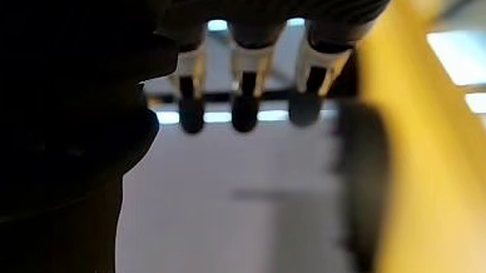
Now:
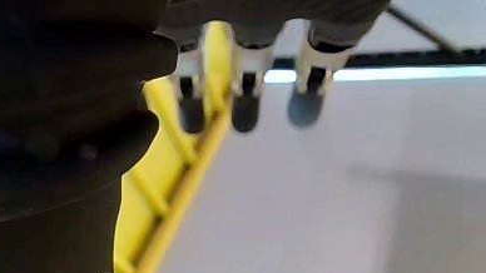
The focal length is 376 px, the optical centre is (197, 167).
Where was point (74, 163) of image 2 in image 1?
on the gripper
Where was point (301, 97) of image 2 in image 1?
on the gripper
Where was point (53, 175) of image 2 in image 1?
on the gripper
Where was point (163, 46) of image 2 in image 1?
on the gripper
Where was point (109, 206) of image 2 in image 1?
on the gripper
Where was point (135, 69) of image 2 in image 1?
on the gripper
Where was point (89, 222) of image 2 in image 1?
on the gripper
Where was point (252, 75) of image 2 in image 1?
on the gripper
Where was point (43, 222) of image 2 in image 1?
on the gripper
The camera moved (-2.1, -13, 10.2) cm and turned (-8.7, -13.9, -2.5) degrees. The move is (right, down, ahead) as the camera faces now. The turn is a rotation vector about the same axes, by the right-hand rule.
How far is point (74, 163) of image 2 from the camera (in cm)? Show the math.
Same point in image 1: it moves with the camera, so can't triangulate
Estimated depth ≈ 6.1 cm
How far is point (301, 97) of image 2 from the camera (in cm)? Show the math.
Same point in image 1: it moves with the camera, so can't triangulate
Estimated depth ≈ 16.8 cm
